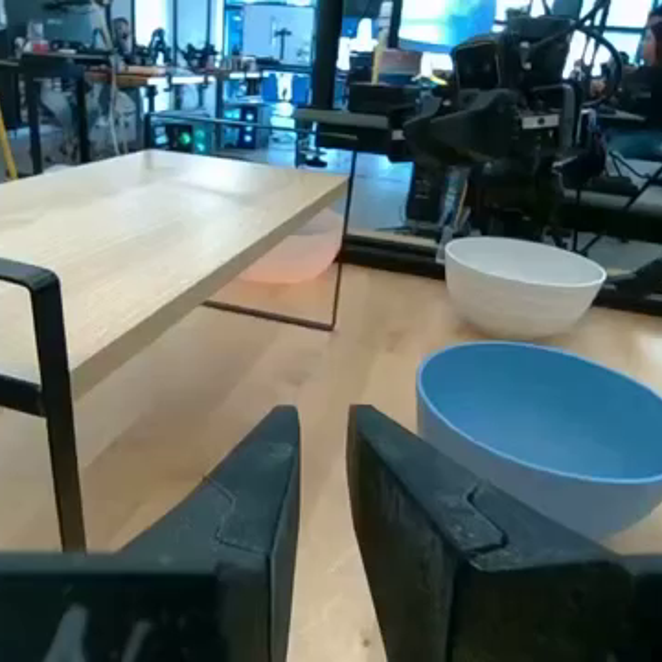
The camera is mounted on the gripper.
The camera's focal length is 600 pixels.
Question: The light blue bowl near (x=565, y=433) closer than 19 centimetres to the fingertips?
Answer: nope

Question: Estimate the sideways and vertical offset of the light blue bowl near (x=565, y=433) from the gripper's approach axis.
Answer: right: 18.5 centimetres; down: 14.0 centimetres

